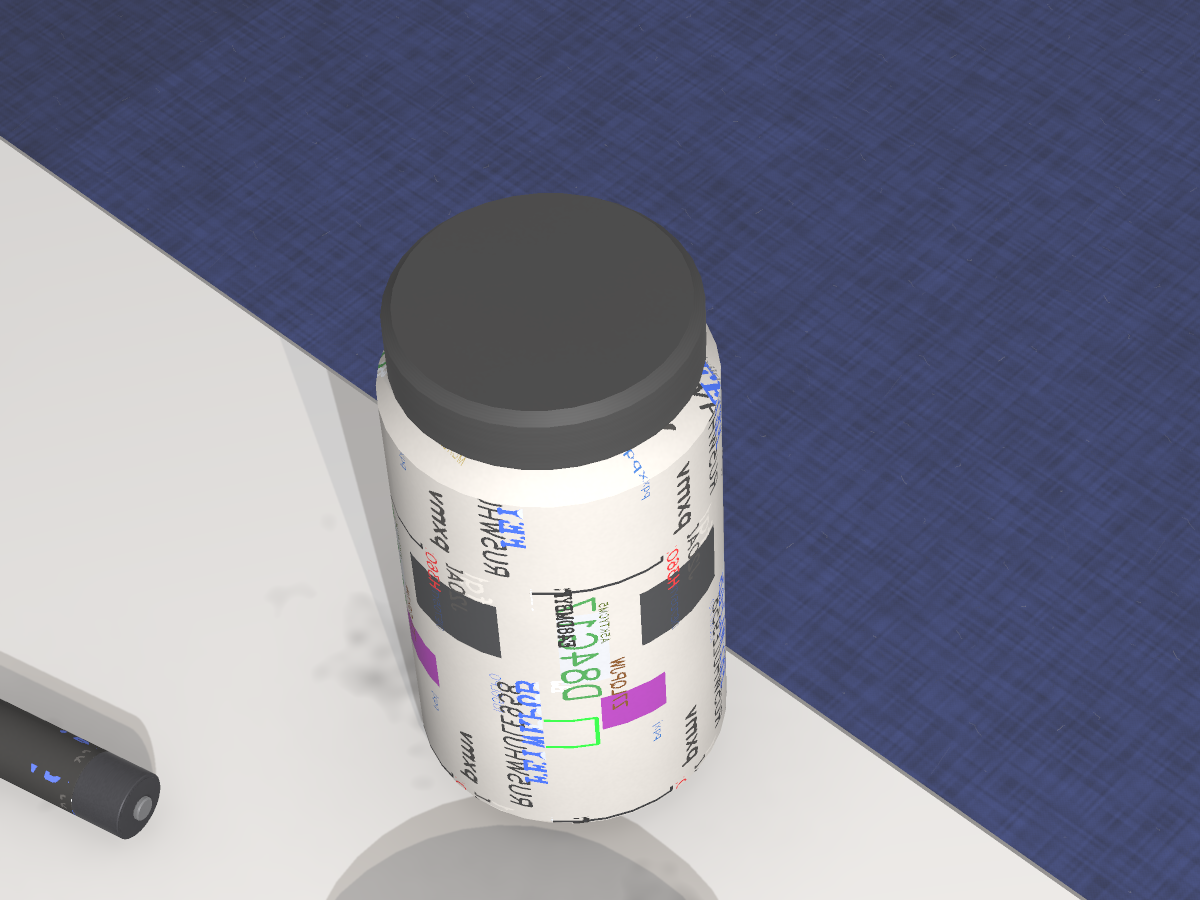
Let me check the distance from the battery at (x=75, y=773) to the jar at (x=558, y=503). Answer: about 13.5 cm
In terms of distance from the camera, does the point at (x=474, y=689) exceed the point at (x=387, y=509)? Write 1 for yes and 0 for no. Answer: 0
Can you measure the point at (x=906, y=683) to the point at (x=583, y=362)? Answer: about 121.9 cm
